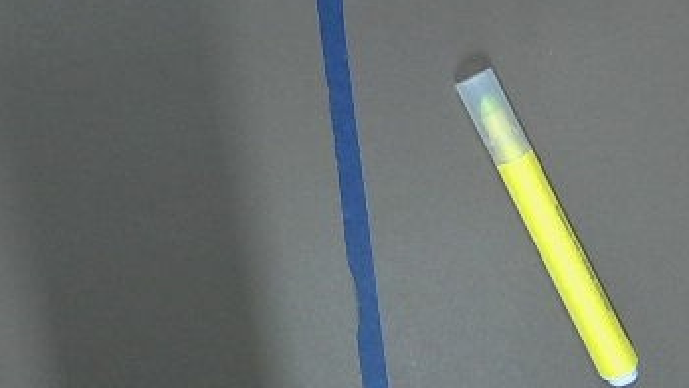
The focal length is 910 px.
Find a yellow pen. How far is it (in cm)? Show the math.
Pixel: (600, 329)
Edges: (473, 75), (627, 383)
Size in the image = √((627 - 473)² + (383 - 75)²) = 344 px
True size ≈ 13.7 cm
Depth = focal length × true size / size in the image = 910 × 13.7 / 344 = 36.2 cm
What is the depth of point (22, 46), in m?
0.363
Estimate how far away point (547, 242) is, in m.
0.362
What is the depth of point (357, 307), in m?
0.368
